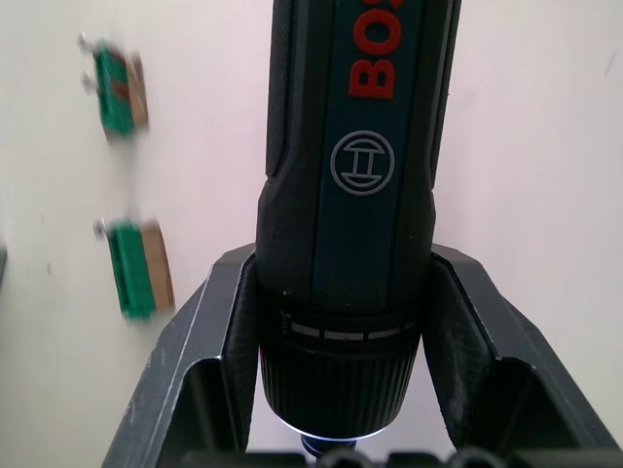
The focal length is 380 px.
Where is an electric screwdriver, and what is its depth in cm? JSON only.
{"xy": [360, 67], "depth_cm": 6.3}
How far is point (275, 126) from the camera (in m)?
0.07
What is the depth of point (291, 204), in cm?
7.1
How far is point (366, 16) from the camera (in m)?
0.06
